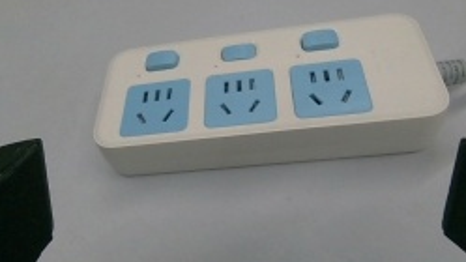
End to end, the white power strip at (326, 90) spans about 16.6 cm.
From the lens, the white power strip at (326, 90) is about 19.1 cm away.
